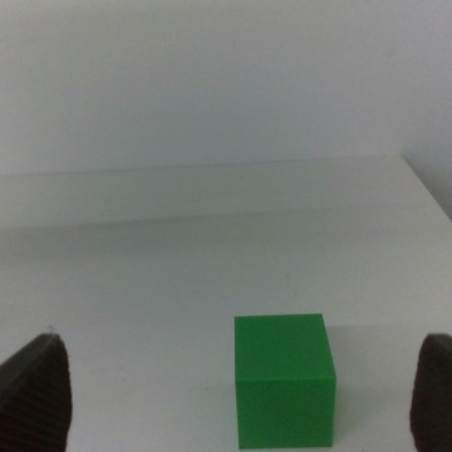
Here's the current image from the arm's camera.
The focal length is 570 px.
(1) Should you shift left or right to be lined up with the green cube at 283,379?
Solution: right
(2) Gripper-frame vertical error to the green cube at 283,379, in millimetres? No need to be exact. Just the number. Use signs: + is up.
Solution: -101
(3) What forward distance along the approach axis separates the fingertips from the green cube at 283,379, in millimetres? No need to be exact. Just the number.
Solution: 141
